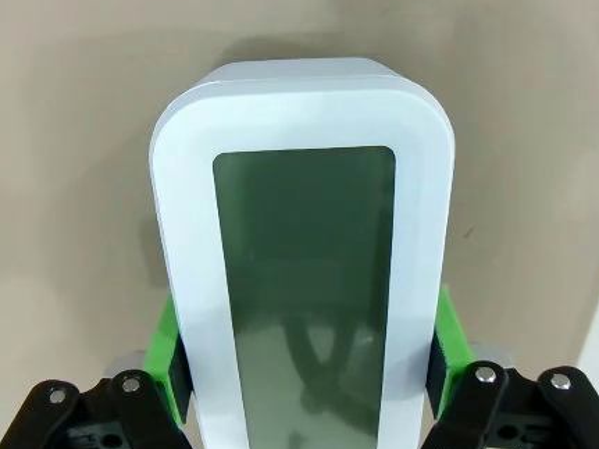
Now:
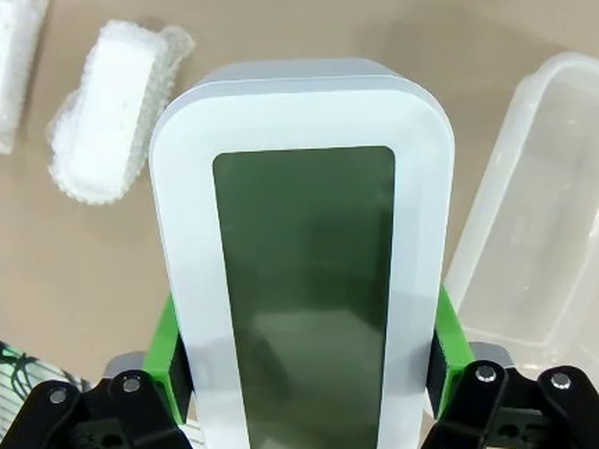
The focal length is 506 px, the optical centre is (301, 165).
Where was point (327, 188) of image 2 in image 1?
moved
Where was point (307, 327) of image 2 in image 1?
moved
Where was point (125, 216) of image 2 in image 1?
out of view
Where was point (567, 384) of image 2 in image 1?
on the gripper
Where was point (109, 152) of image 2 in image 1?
out of view
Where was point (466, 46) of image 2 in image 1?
out of view
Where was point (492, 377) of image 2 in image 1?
on the gripper
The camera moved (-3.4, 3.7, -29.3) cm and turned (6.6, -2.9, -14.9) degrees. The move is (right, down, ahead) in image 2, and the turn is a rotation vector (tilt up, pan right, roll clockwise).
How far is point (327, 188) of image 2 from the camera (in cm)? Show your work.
In image 1: it moved, so can't triangulate
Estimated depth: about 10.1 cm
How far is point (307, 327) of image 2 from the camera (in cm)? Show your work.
In image 1: it moved, so can't triangulate
Estimated depth: about 11.2 cm
